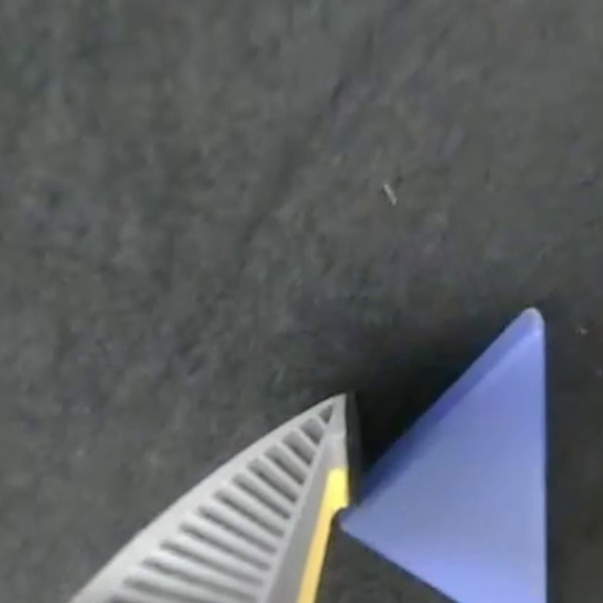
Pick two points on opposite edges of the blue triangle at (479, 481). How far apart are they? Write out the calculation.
Physical size ≈ 3.0 cm
Edge pixels: (363, 481), (545, 481)
Size in the image = 545 − 363 = 182 px
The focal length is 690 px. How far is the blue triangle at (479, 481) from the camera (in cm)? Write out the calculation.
Depth = focal length × physical size ÷ size in the image = 690 × 3.0 ÷ 182 = 11.4 cm
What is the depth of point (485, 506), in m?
0.113
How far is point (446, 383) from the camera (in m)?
0.116
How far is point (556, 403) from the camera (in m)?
0.118
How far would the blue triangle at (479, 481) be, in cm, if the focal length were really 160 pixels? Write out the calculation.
Depth = focal length × physical size ÷ size in the image = 160 × 3.0 ÷ 182 = 2.6 cm
